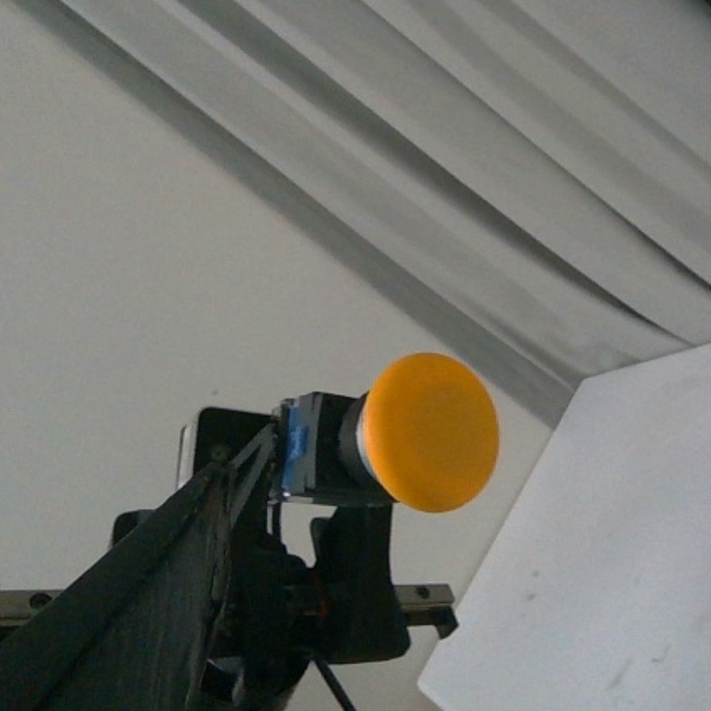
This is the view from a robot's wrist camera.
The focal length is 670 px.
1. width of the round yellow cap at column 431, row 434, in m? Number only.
0.032
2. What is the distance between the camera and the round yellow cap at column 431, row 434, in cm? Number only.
14.3
